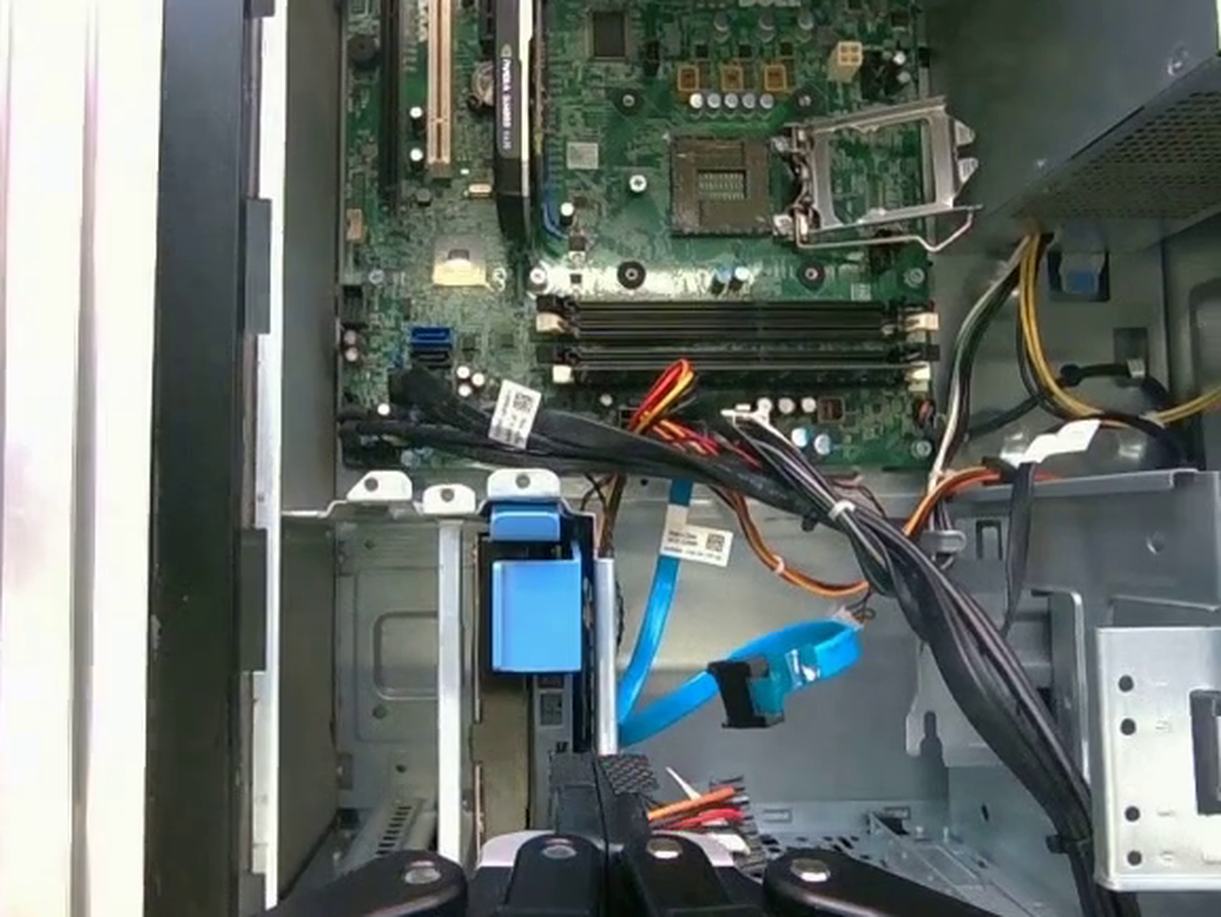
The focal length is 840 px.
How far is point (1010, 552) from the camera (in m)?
0.27
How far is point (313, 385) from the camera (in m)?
0.30
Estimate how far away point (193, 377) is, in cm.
18.6
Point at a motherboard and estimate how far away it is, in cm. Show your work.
Position in the image: (624, 165)
Opposite edges: (346, 196), (943, 213)
Span in pixels = sqrt((943 - 346)^2 + (213 - 196)^2) = 597 px
Actual span: about 24.1 cm
Depth = focal length * actual span / span in pixels = 840 * 24.1 / 597 = 33.9 cm
